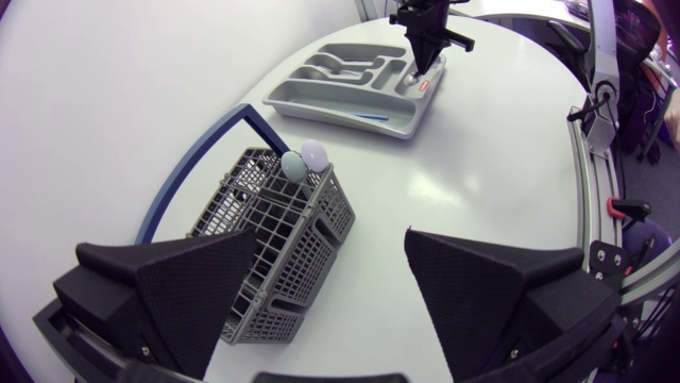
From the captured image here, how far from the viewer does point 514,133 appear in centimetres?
32.7

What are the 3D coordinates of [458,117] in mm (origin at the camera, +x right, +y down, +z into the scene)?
(235, -102, 389)

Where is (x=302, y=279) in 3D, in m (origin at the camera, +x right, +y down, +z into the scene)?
(-0.031, 0.119, 0.252)

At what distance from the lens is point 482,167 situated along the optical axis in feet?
1.040

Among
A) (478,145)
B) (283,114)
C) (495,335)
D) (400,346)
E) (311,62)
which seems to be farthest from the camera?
(311,62)

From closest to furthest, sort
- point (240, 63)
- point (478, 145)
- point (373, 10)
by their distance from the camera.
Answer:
point (478, 145)
point (240, 63)
point (373, 10)

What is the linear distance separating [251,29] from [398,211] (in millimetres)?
731

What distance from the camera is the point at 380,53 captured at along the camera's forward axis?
561mm

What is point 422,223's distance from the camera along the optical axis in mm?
304

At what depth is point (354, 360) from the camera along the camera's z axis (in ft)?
0.734

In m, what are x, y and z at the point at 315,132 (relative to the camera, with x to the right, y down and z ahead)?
(-0.031, -0.084, 0.488)

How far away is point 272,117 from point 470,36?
0.629 meters

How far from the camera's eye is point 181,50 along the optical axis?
1.664 ft

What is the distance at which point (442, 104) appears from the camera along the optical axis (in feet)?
1.379

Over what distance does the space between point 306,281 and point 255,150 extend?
183 millimetres

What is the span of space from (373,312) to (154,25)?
0.769 metres

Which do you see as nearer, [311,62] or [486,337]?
[486,337]

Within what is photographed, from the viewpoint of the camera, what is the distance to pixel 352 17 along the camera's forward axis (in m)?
1.110

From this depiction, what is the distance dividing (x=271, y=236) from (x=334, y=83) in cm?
36.8

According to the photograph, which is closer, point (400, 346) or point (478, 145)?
point (400, 346)

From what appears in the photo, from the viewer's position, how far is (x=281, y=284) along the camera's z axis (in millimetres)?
221

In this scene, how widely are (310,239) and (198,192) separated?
15.10 inches

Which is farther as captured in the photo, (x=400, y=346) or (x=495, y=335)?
(x=400, y=346)
